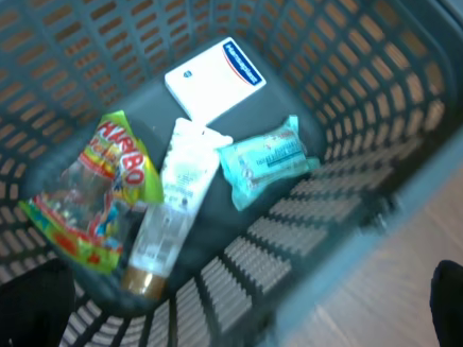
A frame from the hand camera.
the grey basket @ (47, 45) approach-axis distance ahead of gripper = 218 millimeters
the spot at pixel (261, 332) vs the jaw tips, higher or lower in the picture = Lower
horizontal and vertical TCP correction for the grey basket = Left by 162 millimeters / up by 32 millimeters
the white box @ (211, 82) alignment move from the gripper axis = Left by 47 millimeters / down by 40 millimeters
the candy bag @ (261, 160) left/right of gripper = Right
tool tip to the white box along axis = 383 millimeters
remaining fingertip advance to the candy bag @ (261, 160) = 310 millimeters
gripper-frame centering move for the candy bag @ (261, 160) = Right by 17 millimeters / down by 119 millimeters
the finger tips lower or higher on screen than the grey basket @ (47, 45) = Lower
